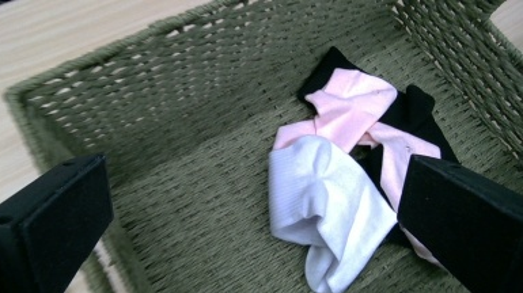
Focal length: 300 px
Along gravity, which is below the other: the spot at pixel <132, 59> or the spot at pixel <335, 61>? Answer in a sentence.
It's the spot at pixel <335, 61>.

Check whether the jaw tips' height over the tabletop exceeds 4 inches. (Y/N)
Y

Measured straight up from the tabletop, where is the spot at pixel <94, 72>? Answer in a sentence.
Its height is 4.2 inches.

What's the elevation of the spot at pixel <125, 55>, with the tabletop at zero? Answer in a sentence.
Its height is 4.4 inches.

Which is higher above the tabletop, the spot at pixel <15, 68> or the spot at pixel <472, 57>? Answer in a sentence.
The spot at pixel <472, 57> is higher.

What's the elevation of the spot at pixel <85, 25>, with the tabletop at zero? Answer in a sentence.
It's 0.0 inches up.

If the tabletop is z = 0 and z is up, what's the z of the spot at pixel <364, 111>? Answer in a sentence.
Its height is 1.1 inches.

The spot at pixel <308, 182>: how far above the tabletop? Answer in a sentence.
Its height is 1.8 inches.

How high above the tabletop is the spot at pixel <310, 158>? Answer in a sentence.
Its height is 1.6 inches.

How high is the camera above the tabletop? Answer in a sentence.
It's 10.9 inches up.

